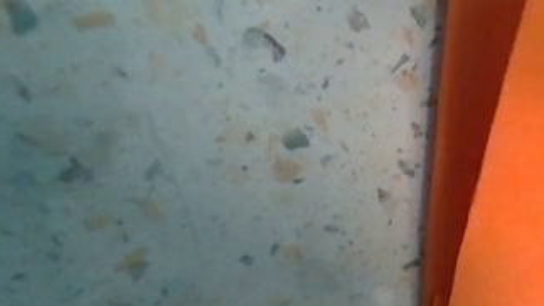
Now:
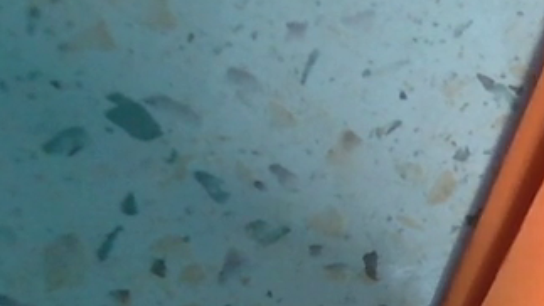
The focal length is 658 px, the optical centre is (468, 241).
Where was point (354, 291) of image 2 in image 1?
moved
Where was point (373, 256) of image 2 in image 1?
moved
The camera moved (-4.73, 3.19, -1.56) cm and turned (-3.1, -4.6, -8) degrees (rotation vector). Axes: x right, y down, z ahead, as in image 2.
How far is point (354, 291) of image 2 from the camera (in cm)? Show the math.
In image 1: it moved, so can't triangulate
Depth by eye ~ 7.7 cm
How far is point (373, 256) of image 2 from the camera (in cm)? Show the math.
In image 1: it moved, so can't triangulate
Depth by eye ~ 7.7 cm
